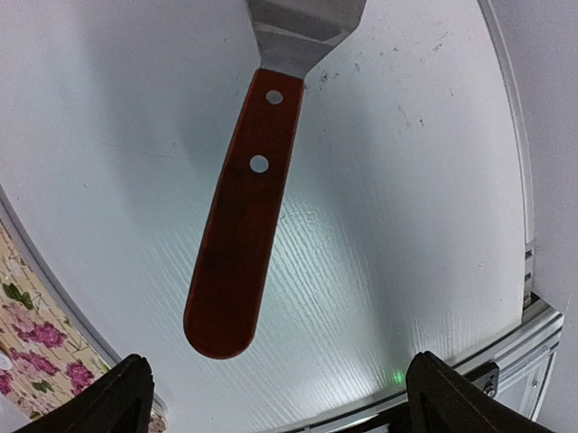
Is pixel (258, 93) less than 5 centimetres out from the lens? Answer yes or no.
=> no
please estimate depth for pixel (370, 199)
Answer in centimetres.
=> 19.4 centimetres
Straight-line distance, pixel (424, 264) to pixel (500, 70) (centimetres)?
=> 15.7 centimetres
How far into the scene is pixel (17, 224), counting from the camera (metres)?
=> 0.179 metres
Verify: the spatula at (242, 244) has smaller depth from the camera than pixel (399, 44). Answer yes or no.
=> yes
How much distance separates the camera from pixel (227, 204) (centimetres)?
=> 10.6 centimetres
